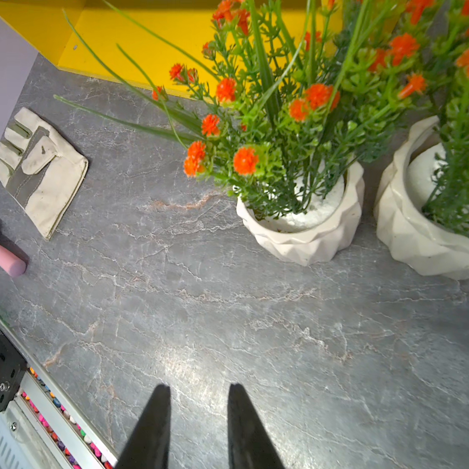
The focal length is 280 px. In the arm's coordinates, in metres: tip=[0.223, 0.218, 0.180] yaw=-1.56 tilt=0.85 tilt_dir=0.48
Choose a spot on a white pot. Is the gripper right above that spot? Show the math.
White pot: at (439, 252)
Where the gripper would land: (286, 358)
Error right in the image: about 0.100 m
Error up in the image: about 0.063 m
Image right, in the arm's axes = (cos(yaw), sin(yaw)) = (cos(-1.56), sin(-1.56)) = (0.011, -1.000)
Image up, in the arm's axes = (-sin(yaw), cos(yaw)) = (1.000, 0.011)
Move = error right * image right + error up * image up = 0.100 * (0.011, -1.000) + 0.063 * (1.000, 0.011) = (0.064, -0.099) m
Target = tip + move = (0.223, 0.218) + (0.064, -0.099) = (0.287, 0.119) m
Distance to move = sqrt(0.064^2 + (-0.099)^2) = 0.118 m
Lined up (within 0.02 m)? 0.118 >= 0.02, so no
